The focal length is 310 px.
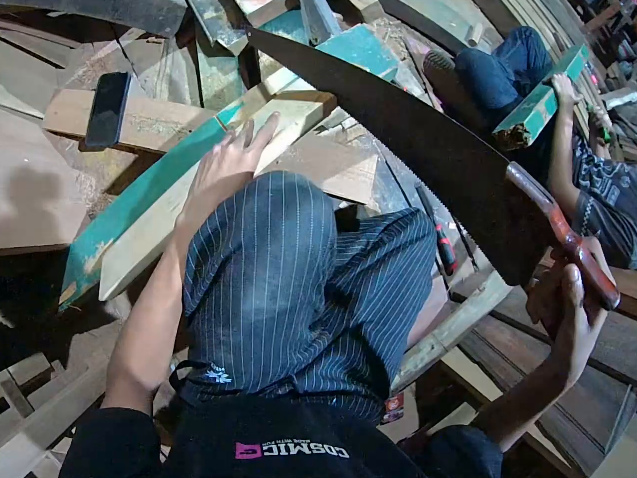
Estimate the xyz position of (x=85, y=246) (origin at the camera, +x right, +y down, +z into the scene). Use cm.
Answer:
(-42.2, 2.0, 44.1)

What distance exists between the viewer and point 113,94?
46.2cm

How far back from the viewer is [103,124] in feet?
1.50

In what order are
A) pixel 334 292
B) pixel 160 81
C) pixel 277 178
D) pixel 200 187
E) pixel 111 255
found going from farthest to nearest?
pixel 160 81 > pixel 334 292 > pixel 111 255 > pixel 200 187 > pixel 277 178

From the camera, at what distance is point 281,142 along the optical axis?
1.152 feet

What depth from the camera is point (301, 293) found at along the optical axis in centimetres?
29.1

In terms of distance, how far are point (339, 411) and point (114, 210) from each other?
510 mm

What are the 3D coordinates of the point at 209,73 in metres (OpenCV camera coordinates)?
(-0.228, -0.362, 0.565)

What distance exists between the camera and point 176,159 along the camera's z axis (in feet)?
1.41

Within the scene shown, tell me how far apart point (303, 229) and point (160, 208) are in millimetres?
278

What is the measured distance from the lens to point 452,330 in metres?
0.62

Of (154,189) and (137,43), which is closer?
(154,189)

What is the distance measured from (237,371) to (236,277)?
0.14m

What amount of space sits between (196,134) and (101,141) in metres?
0.24

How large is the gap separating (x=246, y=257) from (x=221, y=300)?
0.06 meters

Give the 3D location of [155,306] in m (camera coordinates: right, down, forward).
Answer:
(-0.173, 0.076, 0.292)

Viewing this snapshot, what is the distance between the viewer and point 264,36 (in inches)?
14.41

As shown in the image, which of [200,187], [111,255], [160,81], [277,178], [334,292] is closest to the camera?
[277,178]

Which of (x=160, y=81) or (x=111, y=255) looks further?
(x=160, y=81)

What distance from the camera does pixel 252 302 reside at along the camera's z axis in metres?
0.28

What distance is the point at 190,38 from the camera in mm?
611

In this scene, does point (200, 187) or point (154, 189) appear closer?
point (200, 187)

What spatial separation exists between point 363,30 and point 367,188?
287mm
